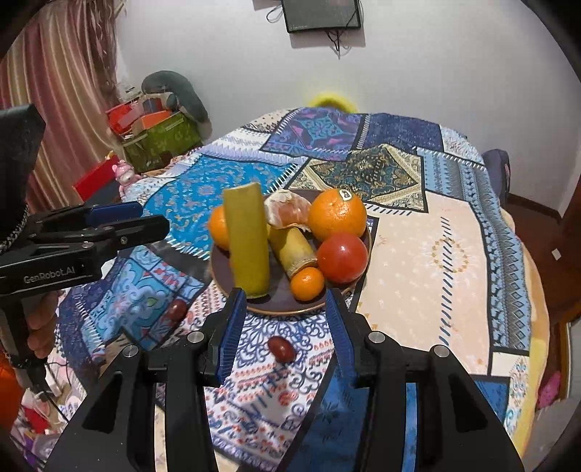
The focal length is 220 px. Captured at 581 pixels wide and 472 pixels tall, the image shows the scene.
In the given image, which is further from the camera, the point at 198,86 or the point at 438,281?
the point at 198,86

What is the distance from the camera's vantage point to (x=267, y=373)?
175 millimetres

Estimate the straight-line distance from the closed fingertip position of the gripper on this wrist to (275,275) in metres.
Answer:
0.12

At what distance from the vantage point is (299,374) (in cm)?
17.1

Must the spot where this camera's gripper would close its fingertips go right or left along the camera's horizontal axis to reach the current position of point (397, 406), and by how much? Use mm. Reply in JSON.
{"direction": "right", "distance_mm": 30}

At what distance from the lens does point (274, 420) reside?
0.14 m

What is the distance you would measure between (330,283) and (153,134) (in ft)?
4.84

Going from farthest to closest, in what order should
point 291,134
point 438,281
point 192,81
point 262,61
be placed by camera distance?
point 192,81, point 262,61, point 291,134, point 438,281

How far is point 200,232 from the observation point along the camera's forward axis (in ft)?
1.08

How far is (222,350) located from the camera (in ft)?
0.24

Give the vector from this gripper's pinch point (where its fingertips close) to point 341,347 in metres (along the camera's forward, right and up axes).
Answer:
(-0.044, 0.023, -0.008)

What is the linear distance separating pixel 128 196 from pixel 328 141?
0.47 metres

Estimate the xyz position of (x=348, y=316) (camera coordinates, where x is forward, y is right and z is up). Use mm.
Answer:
(92, 28, -33)

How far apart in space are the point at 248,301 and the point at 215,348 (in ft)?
0.50

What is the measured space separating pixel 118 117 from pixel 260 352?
5.899 feet

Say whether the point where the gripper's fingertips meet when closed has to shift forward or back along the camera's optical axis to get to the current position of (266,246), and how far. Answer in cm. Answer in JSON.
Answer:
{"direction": "forward", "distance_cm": 7.6}

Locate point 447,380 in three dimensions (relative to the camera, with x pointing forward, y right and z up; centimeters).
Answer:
(4.8, 5.4, -4.6)

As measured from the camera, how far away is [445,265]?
0.712 ft

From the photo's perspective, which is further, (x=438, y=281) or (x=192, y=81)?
(x=192, y=81)

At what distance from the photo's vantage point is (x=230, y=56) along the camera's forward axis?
1033 millimetres

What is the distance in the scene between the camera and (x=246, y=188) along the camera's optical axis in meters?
0.18

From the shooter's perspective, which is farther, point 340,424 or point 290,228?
point 290,228

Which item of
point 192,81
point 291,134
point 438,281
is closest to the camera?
point 438,281

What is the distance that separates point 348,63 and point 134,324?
1379 mm

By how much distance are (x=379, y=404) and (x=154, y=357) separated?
0.08 metres

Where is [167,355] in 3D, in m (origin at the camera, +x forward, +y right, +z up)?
(0.069, -0.044, -0.043)

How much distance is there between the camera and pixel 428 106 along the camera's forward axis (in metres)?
0.90
